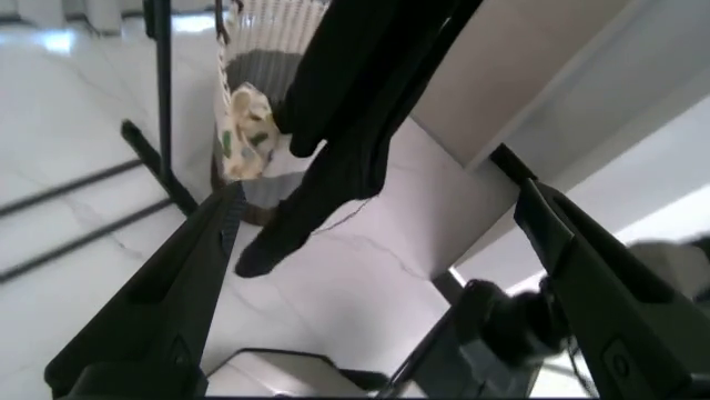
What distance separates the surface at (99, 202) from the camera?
The depth is 86.0 centimeters.
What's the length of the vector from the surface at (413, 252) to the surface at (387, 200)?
That's roughly 20.2 centimeters.
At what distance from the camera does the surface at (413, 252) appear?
It's about 117.4 centimeters away.
